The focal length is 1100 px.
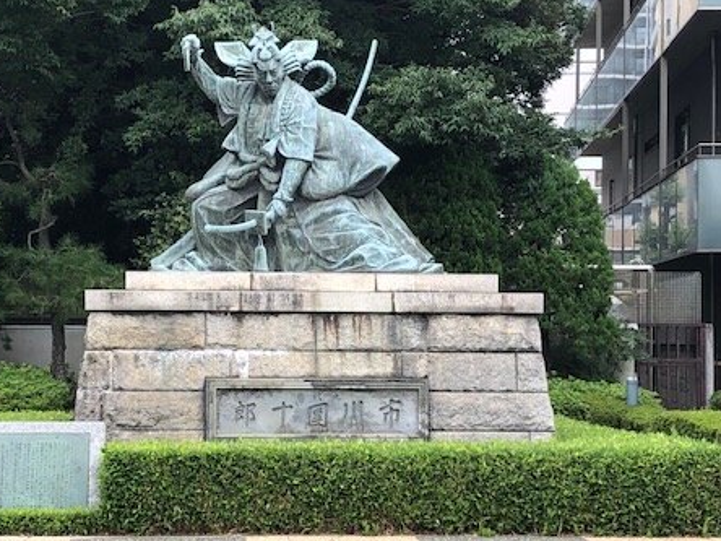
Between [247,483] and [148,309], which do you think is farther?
[148,309]

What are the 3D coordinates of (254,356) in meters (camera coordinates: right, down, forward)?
(-0.90, 0.73, 9.25)

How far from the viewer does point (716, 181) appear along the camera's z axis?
18.7 metres

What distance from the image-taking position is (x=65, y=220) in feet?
64.6

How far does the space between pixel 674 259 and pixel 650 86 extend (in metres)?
6.26

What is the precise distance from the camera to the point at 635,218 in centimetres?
2391

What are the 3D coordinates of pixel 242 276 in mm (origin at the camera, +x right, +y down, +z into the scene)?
(-1031, 57, 9602)

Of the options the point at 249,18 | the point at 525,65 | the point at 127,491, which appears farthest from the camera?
the point at 525,65

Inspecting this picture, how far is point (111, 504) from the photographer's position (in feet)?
25.1

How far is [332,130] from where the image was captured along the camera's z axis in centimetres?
1050

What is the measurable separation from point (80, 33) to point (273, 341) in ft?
32.7

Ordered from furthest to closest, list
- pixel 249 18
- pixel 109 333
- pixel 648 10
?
pixel 648 10, pixel 249 18, pixel 109 333

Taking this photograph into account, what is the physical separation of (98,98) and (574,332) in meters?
8.77

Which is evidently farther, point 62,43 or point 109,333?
point 62,43

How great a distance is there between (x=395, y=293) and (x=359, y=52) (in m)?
8.81

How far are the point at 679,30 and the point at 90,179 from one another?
35.8 feet

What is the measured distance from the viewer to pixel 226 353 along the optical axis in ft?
30.3

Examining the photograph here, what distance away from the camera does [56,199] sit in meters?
17.3

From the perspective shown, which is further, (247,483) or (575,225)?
(575,225)

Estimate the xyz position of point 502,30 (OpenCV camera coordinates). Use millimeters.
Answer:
(2194, -3716, 17276)

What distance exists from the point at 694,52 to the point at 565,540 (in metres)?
17.2

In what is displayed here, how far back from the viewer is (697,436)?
41.4 ft

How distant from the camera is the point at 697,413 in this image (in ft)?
46.1
